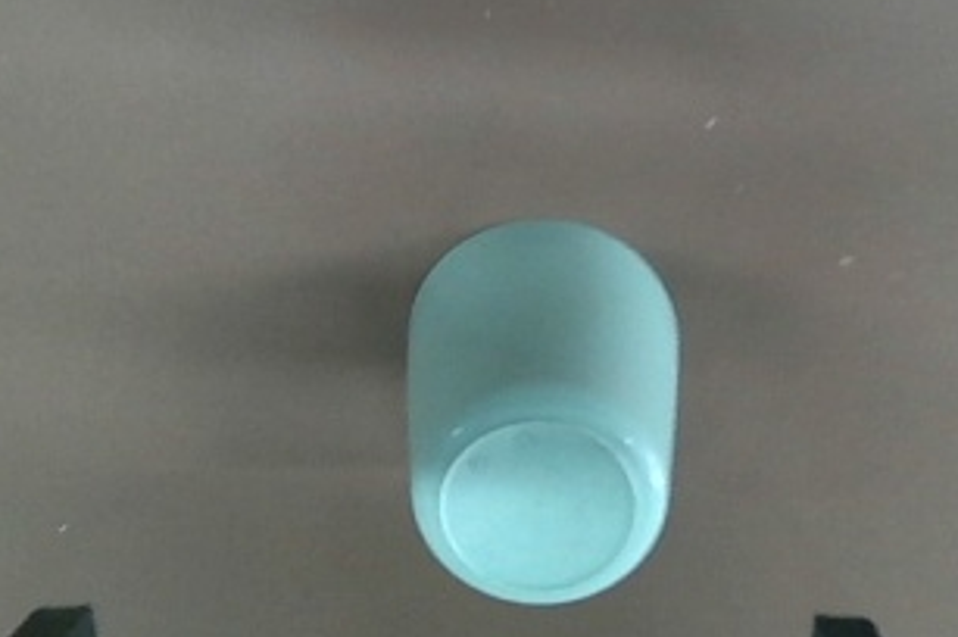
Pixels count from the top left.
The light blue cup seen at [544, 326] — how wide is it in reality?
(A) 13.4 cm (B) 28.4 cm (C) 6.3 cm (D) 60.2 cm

C

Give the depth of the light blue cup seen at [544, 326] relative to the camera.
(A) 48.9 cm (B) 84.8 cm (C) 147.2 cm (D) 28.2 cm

D

